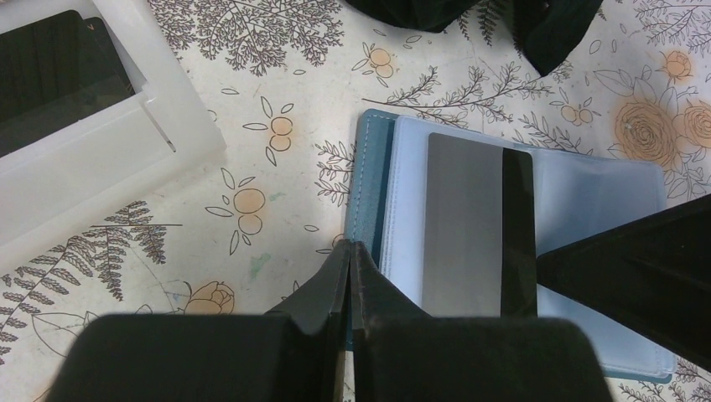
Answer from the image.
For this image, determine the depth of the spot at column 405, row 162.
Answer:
15.3 cm.
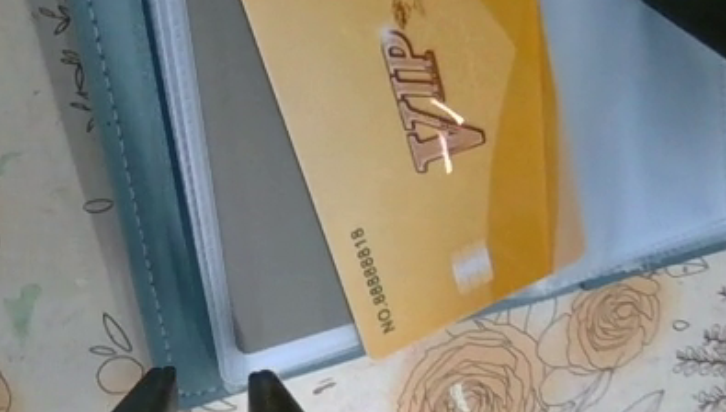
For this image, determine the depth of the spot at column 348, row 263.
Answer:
15.9 cm.
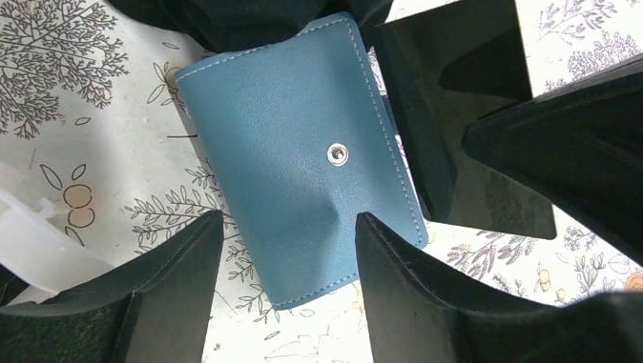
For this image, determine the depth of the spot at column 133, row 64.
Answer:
15.8 cm.
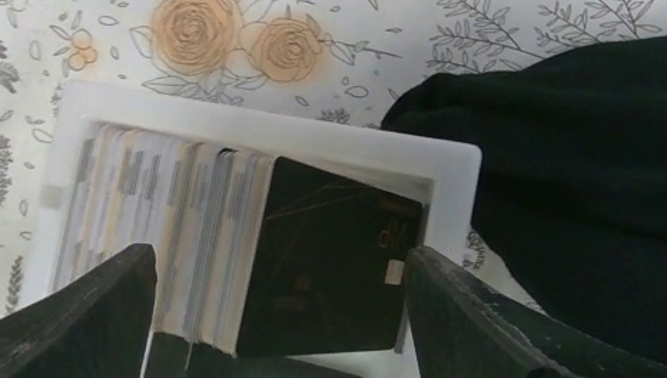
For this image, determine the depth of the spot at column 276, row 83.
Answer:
24.7 cm.
